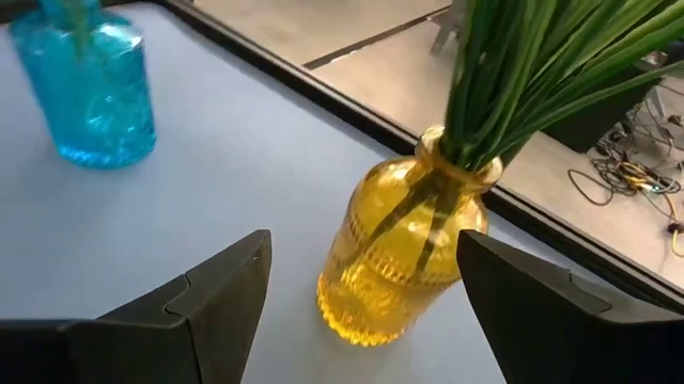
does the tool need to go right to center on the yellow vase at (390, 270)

yes

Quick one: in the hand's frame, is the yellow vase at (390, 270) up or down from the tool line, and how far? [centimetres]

down 2.9 cm

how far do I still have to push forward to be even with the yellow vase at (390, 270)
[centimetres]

3.0 cm

